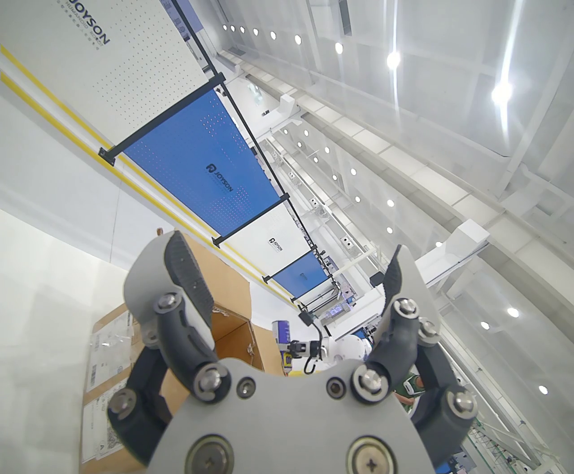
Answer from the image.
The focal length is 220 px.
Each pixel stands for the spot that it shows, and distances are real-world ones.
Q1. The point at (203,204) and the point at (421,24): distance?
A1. Estimated: 4.37m.

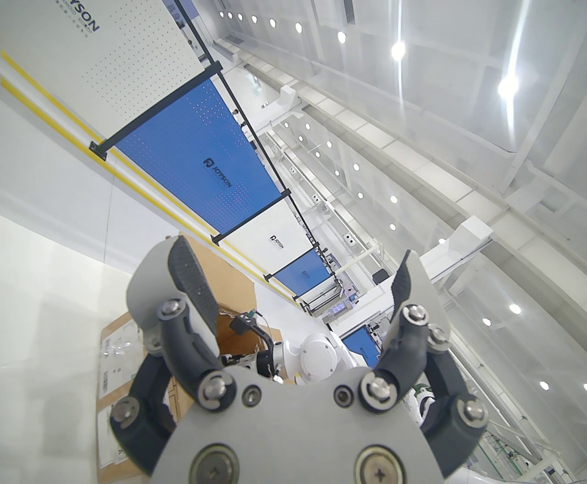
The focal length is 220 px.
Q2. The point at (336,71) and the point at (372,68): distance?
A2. Estimated: 1.26m.

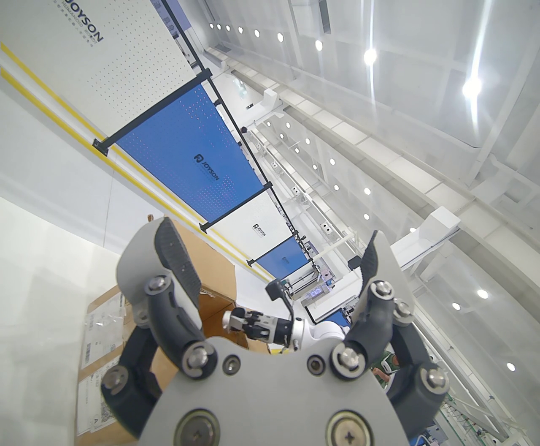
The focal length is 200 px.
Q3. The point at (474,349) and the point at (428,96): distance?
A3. Estimated: 6.80m.

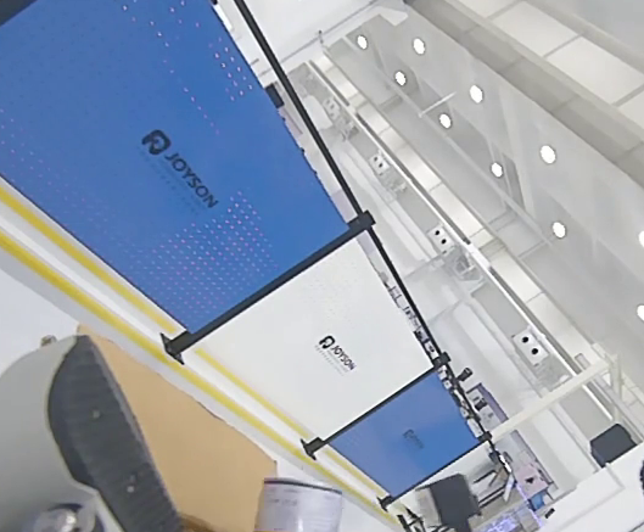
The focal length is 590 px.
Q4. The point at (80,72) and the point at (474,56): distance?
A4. Estimated: 5.99m.

